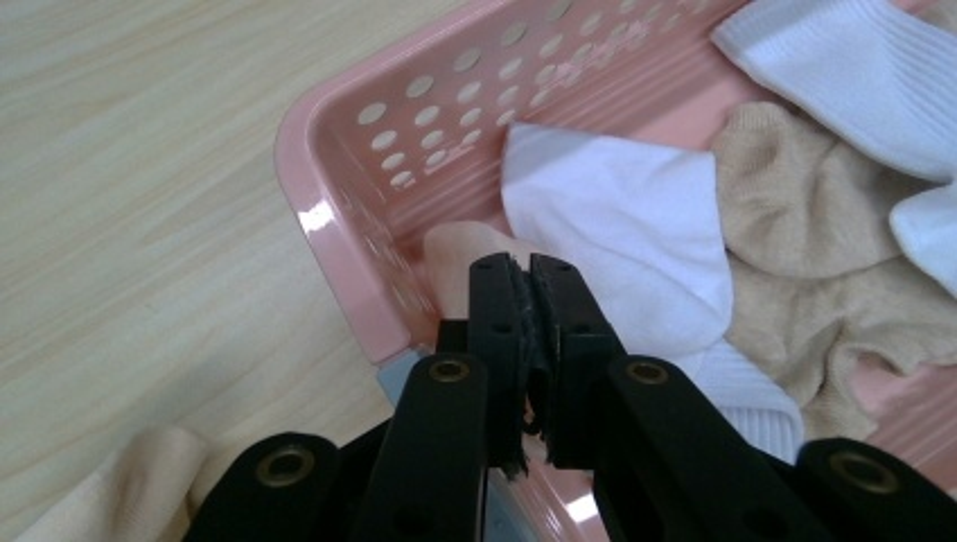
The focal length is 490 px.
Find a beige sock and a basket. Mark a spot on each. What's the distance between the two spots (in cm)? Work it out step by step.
Beige sock: pixel (809, 197), depth ≈ 18.2 cm
Basket: pixel (603, 66), depth ≈ 19.2 cm
Offset in the image plane ≈ 9.2 cm
Depth offset = 19.2 − 18.2 = 1.0 cm
Distance = √(offset in the image plane² + depth offset²) = √(9.2² + 1.0²) = 9.3 cm
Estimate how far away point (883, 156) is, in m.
0.17
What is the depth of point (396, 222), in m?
0.19
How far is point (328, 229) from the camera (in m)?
0.12
